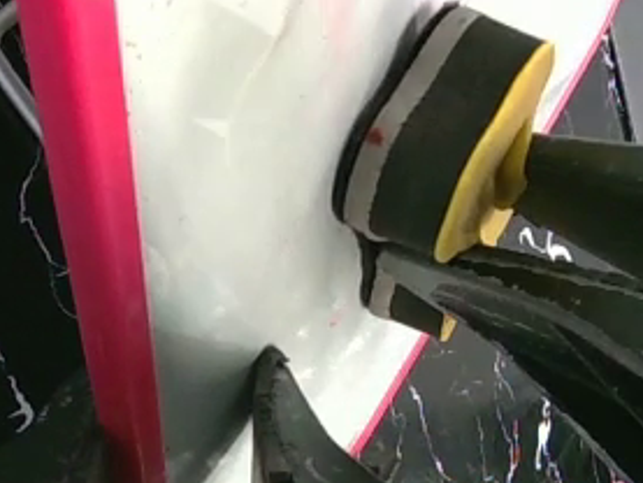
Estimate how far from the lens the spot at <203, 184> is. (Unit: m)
0.099 metres.
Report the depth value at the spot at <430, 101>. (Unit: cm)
13.6 centimetres.
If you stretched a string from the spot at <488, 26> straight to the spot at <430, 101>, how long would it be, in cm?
1.6 centimetres.
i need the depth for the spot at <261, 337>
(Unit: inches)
5.4 inches.
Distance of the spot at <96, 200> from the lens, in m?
0.080 metres.
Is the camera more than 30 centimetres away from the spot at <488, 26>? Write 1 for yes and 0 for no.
0
